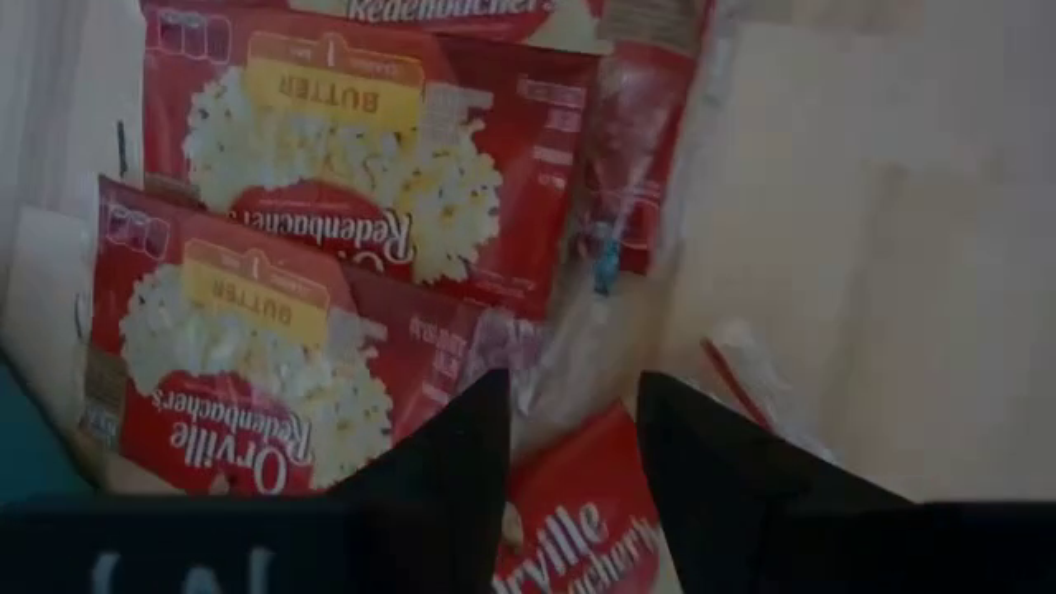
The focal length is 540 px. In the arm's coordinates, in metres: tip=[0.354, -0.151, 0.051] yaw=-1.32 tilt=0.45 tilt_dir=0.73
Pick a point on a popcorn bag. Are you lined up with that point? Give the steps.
Popcorn bag: pixel (375, 141)
Going straight down, the gripper lands at: (606, 372)
Error right in the picture ≈ -0.067 m
Error up in the picture ≈ 0.072 m
Picture right, in the arm's axes = (cos(yaw), sin(yaw)) = (cos(-1.32), sin(-1.32)) = (0.248, -0.969)
Picture up, in the arm's axes = (-sin(yaw), cos(yaw)) = (0.969, 0.248)
Move = error right × picture right + error up × picture up = -0.067 × (0.248, -0.969) + 0.072 × (0.969, 0.248) = (0.053, 0.083) m
Target = tip + move = (0.354, -0.151) + (0.053, 0.083) = (0.407, -0.068) m
Length of the move = √(0.053² + 0.083²) = 0.098 m
Lined up (within 0.02 m)? 0.098 ≥ 0.02, so no
